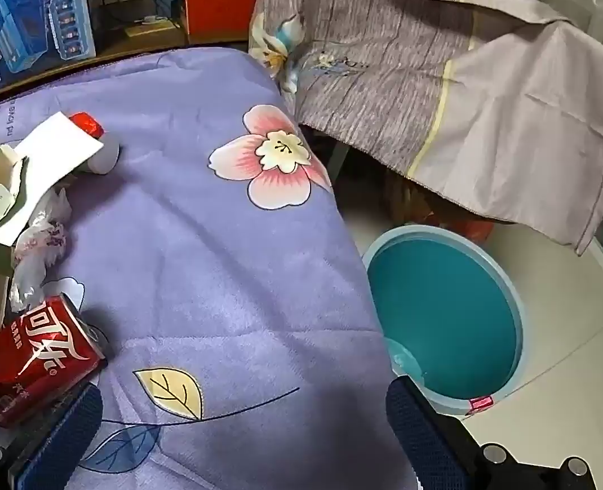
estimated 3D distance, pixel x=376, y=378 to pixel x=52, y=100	59.6 cm
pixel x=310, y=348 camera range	22.4 cm
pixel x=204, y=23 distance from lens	72.4 cm
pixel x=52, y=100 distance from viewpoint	42.4 cm
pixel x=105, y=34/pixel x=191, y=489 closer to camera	pixel x=191, y=489
